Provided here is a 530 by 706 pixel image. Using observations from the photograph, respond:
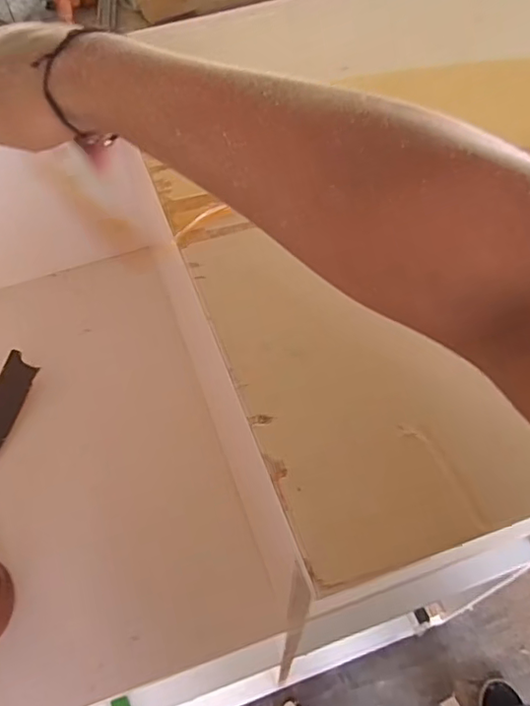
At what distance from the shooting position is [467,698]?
1291mm

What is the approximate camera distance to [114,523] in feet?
1.887

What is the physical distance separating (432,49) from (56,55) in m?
0.404

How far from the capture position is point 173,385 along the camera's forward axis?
0.636 m

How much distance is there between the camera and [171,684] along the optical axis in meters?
0.740

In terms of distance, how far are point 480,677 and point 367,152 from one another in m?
1.422

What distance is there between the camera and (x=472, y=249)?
19.8cm

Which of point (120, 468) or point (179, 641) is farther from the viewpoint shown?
point (120, 468)

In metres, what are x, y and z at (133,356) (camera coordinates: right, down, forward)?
(-0.155, 0.004, 0.660)

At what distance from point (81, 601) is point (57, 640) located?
0.121 ft

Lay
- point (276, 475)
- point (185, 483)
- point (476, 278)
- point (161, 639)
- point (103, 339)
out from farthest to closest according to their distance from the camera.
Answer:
point (103, 339)
point (185, 483)
point (161, 639)
point (276, 475)
point (476, 278)

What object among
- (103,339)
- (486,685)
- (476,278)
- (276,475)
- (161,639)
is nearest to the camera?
(476,278)

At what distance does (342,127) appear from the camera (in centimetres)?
21.0

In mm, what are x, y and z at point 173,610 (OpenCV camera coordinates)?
(-87, 242, 537)

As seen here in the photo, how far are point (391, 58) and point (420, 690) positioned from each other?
4.230 feet

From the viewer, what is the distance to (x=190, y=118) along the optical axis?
0.757 feet

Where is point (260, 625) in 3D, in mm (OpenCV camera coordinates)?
(-5, 250, 531)

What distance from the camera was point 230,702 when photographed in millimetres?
1210

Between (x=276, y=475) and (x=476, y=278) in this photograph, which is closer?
(x=476, y=278)

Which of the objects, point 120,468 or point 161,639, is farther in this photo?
point 120,468

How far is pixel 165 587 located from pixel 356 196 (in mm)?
460

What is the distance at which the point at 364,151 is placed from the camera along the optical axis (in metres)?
0.206

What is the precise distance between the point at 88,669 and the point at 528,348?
47.4 centimetres
